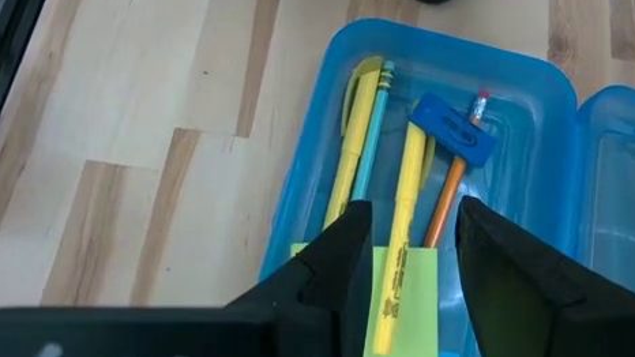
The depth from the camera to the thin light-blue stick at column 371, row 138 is 256 mm.
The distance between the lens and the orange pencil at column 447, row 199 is 252 mm.
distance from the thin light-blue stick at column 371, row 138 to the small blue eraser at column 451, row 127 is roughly 46 mm
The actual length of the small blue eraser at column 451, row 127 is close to 50 mm.
